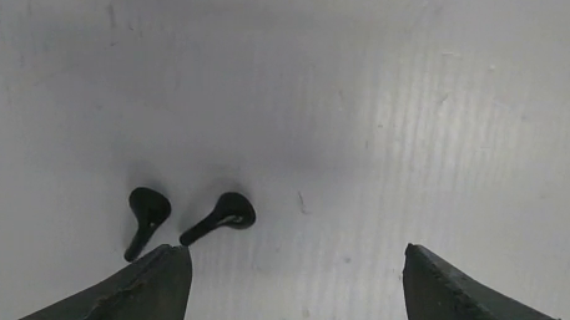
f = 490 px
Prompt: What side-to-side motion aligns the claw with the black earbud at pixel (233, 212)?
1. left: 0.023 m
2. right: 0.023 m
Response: 1

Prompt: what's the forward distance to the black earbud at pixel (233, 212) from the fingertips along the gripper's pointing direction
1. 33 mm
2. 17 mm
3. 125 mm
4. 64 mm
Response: 1

